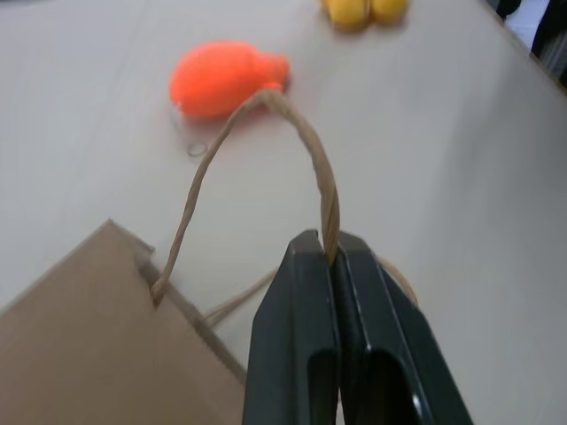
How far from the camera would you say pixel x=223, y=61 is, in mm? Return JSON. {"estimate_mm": 286}
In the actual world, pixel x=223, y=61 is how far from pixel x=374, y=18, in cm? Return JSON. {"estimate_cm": 20.3}
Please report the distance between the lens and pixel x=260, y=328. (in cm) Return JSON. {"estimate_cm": 6.5}
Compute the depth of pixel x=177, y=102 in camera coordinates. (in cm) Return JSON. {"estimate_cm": 29.0}
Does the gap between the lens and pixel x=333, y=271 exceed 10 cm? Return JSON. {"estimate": false}
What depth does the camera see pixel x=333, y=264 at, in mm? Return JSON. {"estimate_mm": 77}
